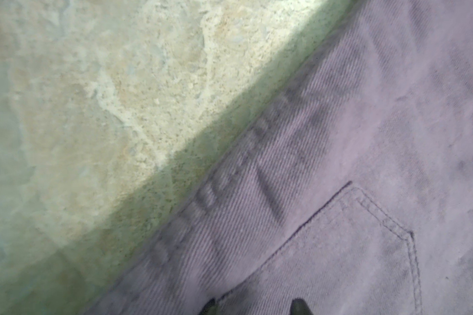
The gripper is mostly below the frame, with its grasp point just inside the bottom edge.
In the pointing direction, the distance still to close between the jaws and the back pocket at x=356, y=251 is 1.3 inches.
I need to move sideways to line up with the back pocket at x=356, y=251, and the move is 2.2 inches right.
